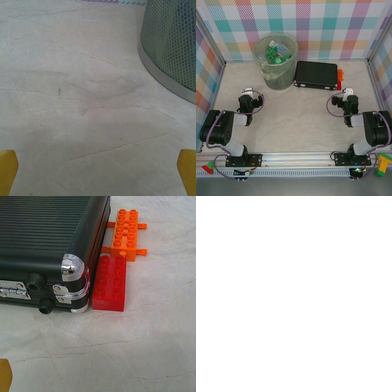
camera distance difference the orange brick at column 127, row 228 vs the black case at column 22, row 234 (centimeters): 8.6
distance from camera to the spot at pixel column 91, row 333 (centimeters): 17.5
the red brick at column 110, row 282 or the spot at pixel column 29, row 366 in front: spot at pixel column 29, row 366
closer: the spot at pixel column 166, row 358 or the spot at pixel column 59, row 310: spot at pixel column 166, row 358
